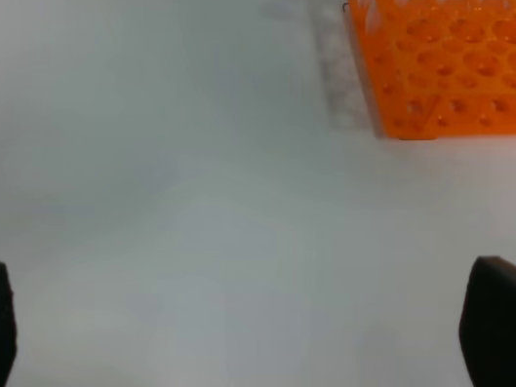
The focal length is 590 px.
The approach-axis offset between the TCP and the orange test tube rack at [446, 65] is 12.4 in.
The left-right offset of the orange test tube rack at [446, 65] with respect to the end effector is 6.2 in right.
